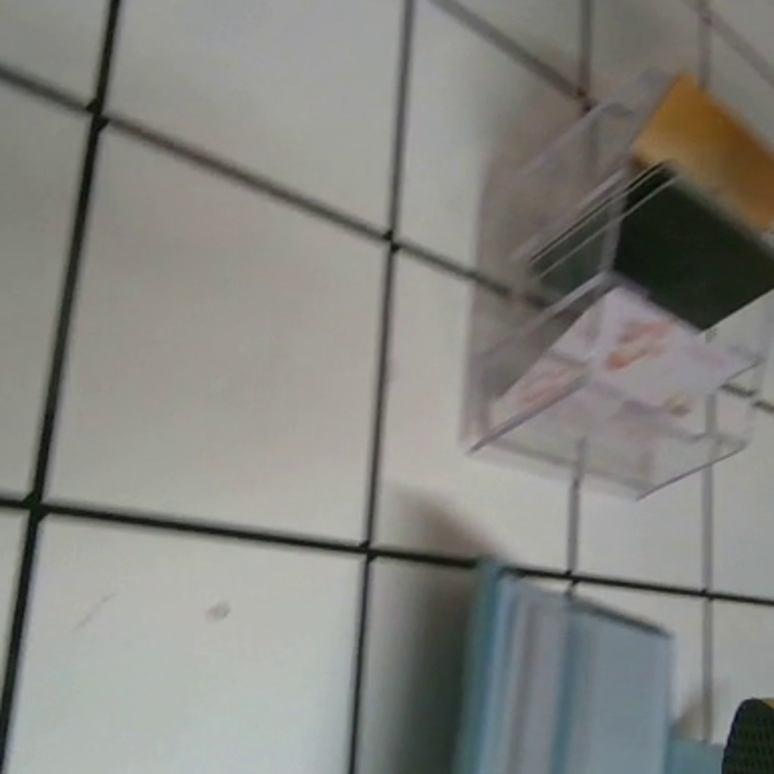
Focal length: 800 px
* **the card holder @ [617, 385] approach-axis distance ahead of gripper:** 0.19 m
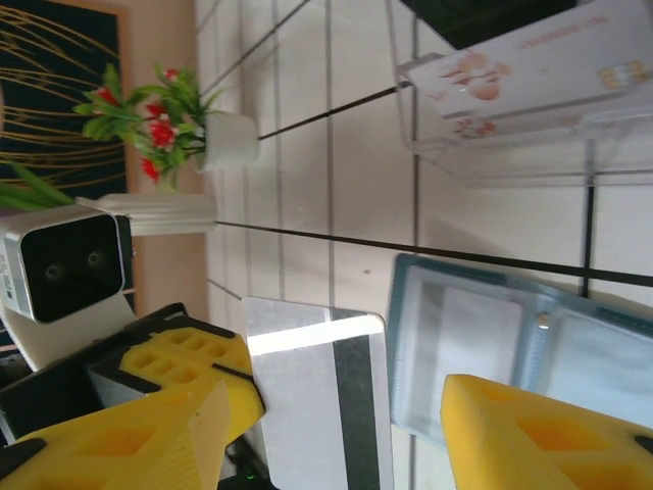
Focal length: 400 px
* **the opened card holder @ [481, 346] approach-axis distance ahead of gripper:** 0.08 m
